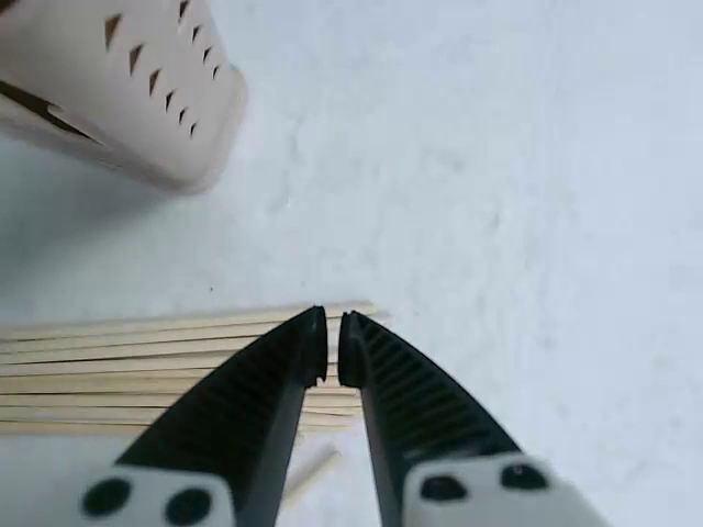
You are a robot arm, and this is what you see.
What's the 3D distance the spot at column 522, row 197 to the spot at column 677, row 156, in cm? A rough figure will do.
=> Roughly 9cm.
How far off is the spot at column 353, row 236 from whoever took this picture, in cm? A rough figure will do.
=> It's about 26cm away.
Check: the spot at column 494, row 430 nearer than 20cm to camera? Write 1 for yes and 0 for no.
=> 1
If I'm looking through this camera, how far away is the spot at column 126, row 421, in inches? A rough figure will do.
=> Roughly 10in from the viewpoint.
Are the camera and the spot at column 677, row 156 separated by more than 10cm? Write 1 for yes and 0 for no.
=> 1
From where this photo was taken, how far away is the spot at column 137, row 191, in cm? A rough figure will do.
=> 25cm.
